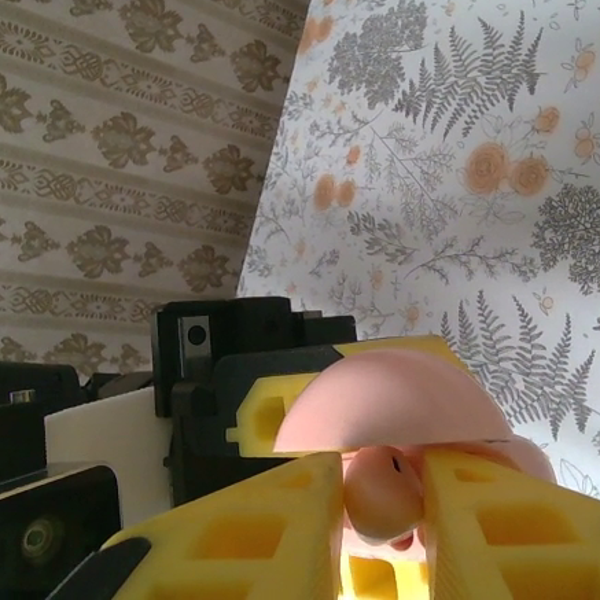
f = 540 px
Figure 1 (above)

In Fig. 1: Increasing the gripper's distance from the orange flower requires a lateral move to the left.
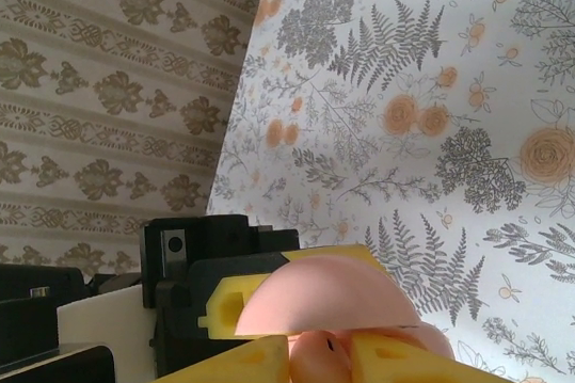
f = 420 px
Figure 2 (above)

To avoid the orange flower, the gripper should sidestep left.
